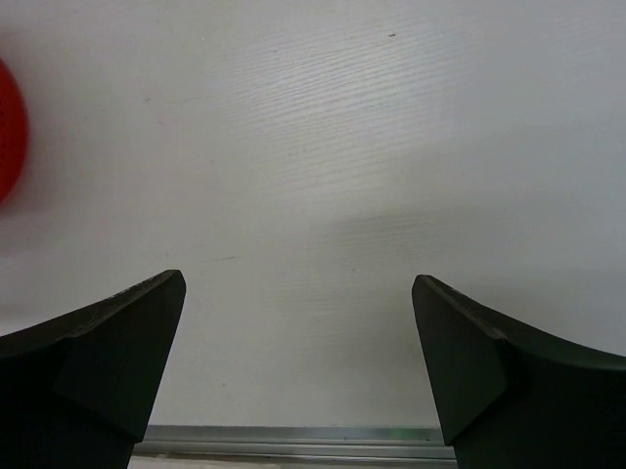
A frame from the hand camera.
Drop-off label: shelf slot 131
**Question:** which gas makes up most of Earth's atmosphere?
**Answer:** Nitrogen

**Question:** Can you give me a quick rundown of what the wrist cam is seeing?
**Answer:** Two dark gripper fingers reach in from the lower left and lower right over a mostly bare, pale surface. Part of a rounded red object shows at the left edge, and a metallic-looking strip runs along the bottom.

**Question:** Is point <565, 250> at a shallower depth than point <203, 385>? True or false?
**Answer:** True

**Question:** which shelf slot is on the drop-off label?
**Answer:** The label says shelf slot 131.

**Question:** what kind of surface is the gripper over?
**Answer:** It's a pale, whitish-grey flat surface with faint grain lines and a few small marks.

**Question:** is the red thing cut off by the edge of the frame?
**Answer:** Yes, on the left side.

